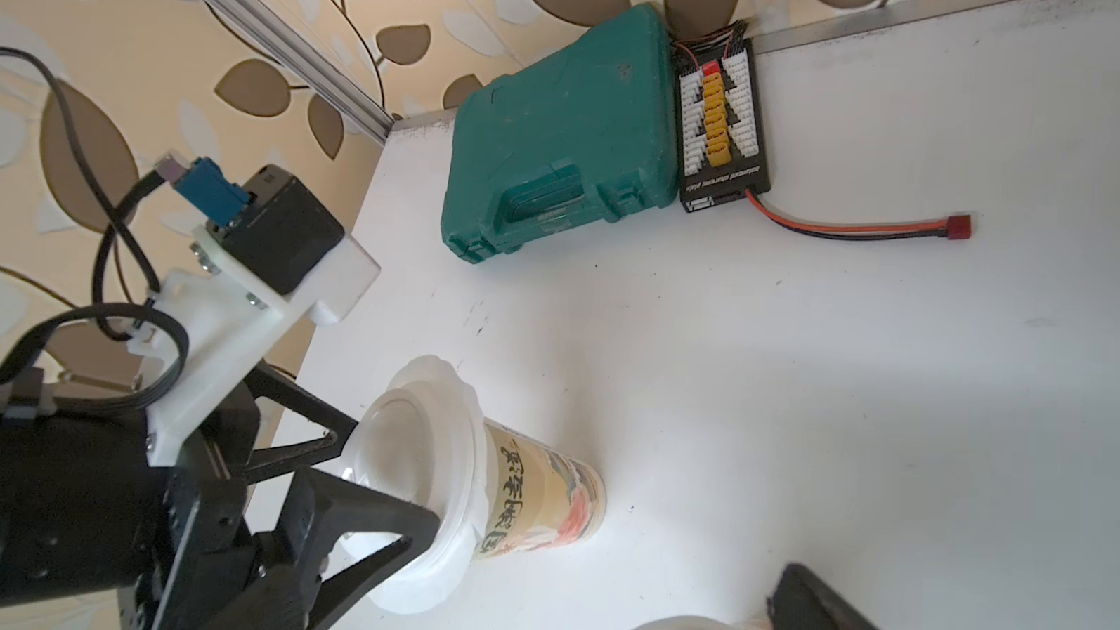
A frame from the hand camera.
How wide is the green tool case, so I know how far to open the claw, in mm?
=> Approximately 243 millimetres
